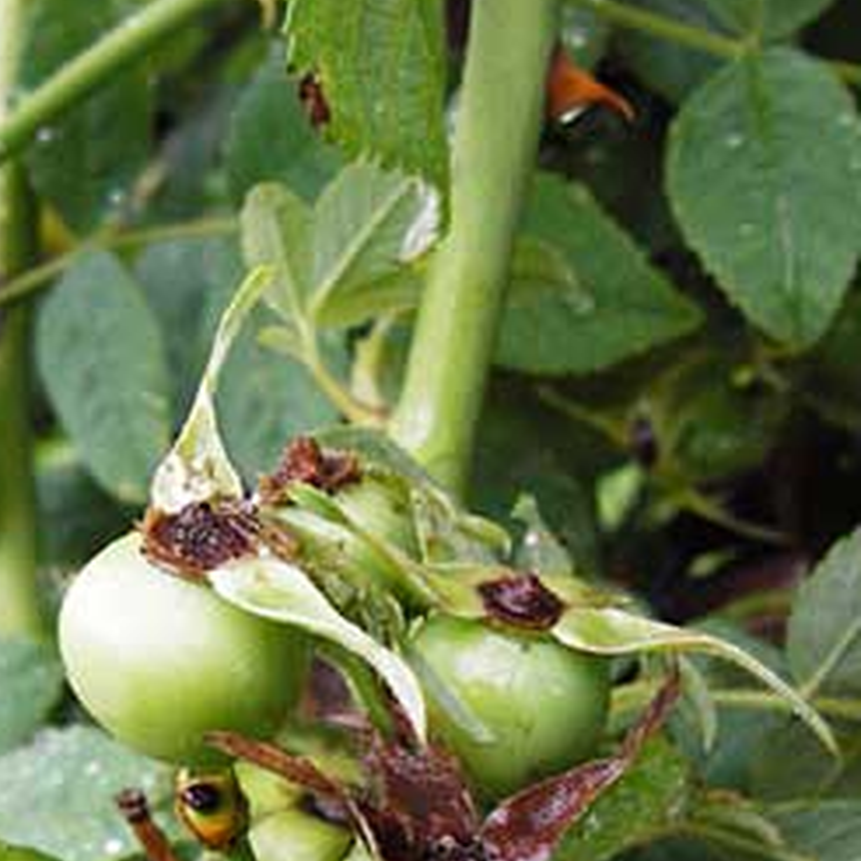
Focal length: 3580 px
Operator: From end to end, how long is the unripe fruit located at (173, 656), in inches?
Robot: Approximately 0.6 in.
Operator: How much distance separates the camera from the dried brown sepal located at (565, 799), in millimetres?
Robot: Approximately 220 mm.
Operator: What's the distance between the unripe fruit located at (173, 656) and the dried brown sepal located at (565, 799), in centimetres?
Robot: Approximately 2.7 cm.
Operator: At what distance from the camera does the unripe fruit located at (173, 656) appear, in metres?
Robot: Approximately 0.211 m.
